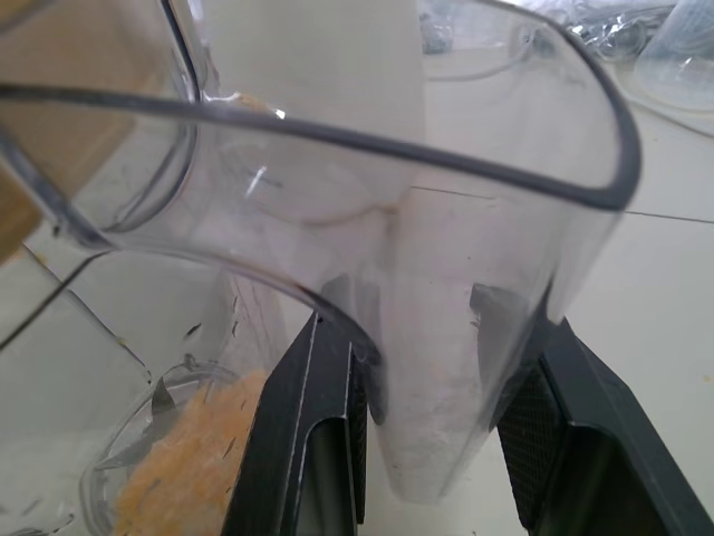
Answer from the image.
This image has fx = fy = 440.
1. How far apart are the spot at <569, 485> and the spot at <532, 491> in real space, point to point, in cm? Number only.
0.6
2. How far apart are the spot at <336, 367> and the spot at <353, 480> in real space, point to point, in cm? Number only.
1.8
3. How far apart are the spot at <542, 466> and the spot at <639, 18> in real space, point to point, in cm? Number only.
48.0
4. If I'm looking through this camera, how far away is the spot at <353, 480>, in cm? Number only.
6.8
